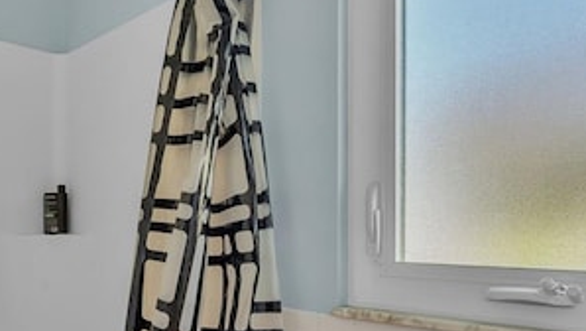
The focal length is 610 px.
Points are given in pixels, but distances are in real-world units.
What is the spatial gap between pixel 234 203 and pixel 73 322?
908mm

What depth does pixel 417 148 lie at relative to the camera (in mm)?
1093

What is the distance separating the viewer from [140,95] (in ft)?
5.22

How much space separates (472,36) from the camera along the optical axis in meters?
1.06

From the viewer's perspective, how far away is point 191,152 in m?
1.16

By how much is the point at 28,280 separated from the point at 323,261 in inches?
39.5

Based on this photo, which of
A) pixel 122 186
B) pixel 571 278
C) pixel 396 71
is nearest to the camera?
pixel 571 278

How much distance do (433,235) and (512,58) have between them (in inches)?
11.4

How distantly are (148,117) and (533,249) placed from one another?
97 cm

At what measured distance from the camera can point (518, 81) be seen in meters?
1.00

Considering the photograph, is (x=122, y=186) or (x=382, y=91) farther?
(x=122, y=186)

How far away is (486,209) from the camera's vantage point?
102cm

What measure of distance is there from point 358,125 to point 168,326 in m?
0.50

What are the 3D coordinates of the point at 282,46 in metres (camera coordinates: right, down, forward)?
(-0.03, -0.23, 1.25)

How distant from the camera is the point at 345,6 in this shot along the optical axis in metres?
1.17

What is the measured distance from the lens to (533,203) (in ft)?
3.19

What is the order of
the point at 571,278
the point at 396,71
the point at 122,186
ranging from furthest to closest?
the point at 122,186 > the point at 396,71 > the point at 571,278

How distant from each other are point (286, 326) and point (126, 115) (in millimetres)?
779

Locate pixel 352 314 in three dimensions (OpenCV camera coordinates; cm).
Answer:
(10, 26, 106)

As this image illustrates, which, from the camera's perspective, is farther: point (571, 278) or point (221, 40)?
point (221, 40)

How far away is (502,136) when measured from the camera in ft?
3.32

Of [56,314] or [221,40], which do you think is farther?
[56,314]

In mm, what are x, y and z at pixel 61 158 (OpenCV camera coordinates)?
(-717, -26, 1817)
